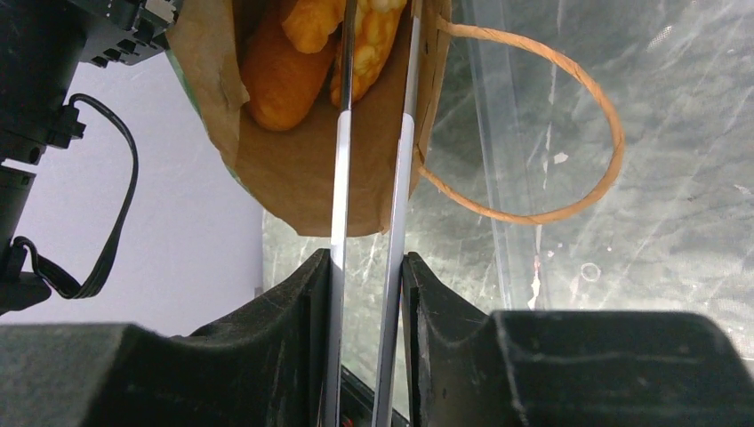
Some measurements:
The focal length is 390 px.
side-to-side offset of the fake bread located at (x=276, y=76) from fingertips Estimate: 67 mm left.
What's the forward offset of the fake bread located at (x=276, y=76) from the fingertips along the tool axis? 153 mm along the approach axis.
